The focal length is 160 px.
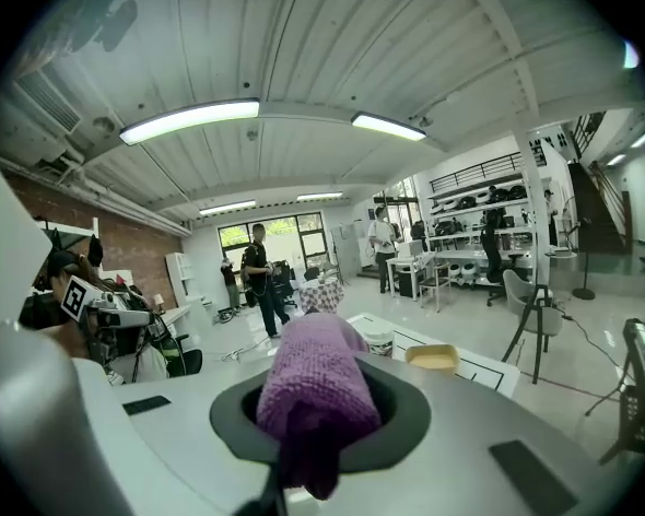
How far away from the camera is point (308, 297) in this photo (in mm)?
2440

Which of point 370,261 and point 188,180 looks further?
point 370,261

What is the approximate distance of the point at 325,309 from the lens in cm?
241.5

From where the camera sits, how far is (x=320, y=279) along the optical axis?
2573 millimetres

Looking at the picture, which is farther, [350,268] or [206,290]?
[350,268]

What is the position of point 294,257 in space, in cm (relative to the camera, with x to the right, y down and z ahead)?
(-97.4, -2.1, 571.6)

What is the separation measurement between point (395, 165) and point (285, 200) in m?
3.329

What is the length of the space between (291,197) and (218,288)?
11.954 feet

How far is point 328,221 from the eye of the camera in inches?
235.50

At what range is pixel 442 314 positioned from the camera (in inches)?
82.36

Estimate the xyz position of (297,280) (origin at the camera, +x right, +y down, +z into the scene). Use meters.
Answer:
(-0.826, 0.752, 5.450)

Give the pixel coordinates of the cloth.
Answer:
[314,394]

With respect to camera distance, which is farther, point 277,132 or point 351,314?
point 351,314

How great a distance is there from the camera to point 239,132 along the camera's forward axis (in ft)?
5.926

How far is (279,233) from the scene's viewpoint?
5.544 m

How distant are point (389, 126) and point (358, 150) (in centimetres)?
126.8

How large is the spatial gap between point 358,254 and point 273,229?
10.514 ft

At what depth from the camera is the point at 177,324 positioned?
94.33 inches
